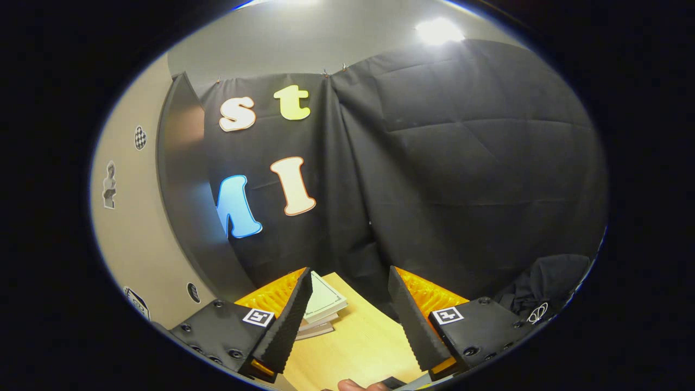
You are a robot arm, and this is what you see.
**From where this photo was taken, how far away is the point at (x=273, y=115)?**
73.5cm or so.

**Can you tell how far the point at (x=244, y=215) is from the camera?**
64.5cm or so.

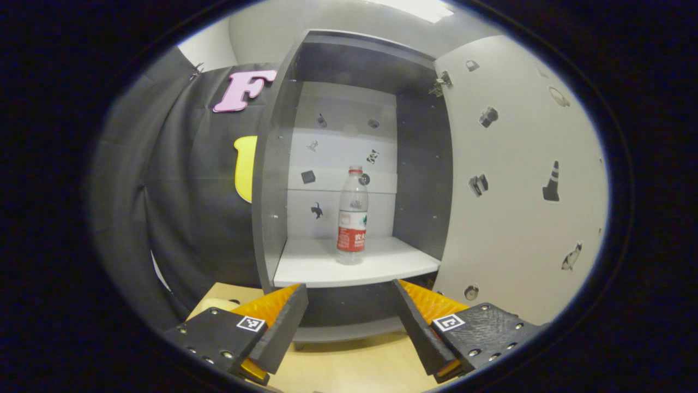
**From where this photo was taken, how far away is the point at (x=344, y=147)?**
55.4cm or so.

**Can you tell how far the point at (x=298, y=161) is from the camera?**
52.0cm or so.

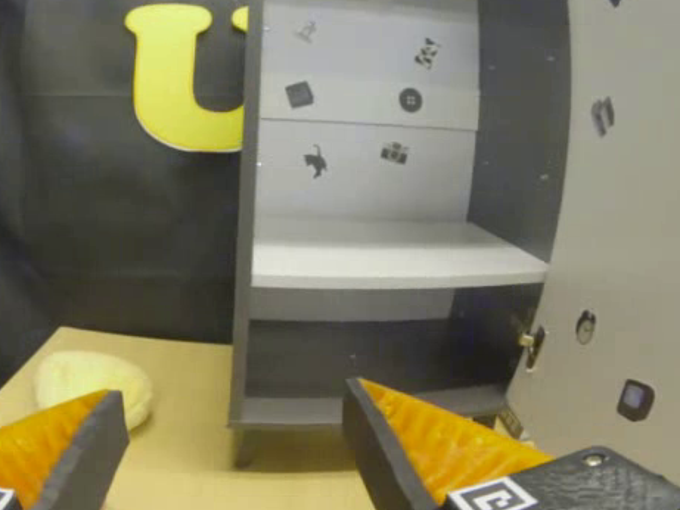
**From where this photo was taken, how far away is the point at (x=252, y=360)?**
66.8cm or so.

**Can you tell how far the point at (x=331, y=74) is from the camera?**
69.1cm or so.

